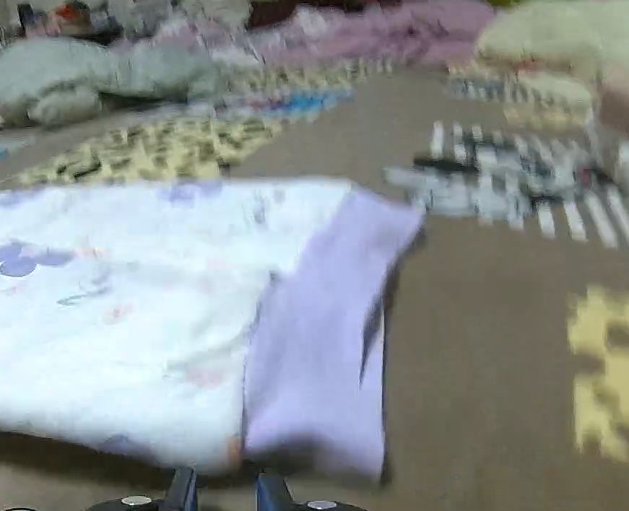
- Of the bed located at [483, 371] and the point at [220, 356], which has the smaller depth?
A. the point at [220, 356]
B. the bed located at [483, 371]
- A
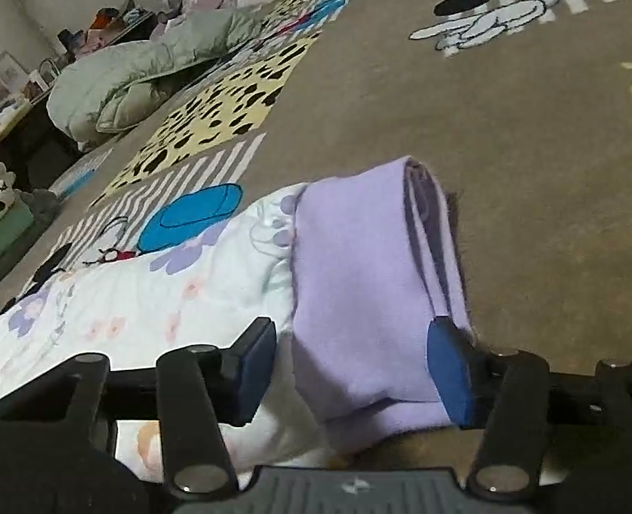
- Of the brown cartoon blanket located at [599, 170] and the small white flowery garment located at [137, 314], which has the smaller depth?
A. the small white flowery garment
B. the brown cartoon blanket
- B
